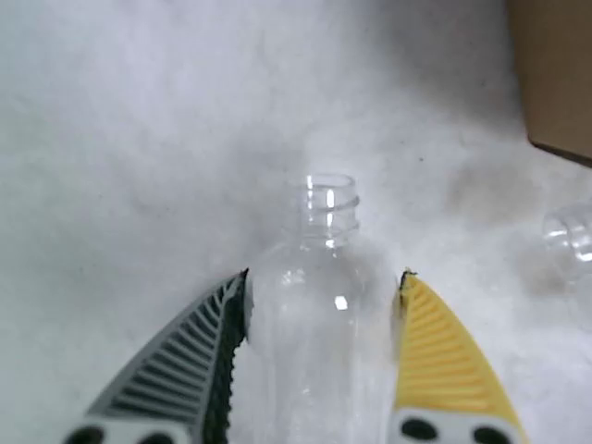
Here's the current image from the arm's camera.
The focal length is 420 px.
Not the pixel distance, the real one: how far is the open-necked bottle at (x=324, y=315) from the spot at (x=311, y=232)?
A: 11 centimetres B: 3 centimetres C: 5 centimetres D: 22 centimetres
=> B
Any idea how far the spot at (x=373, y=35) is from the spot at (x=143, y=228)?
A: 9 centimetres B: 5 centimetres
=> A
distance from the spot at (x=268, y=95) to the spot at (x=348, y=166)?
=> 3 centimetres
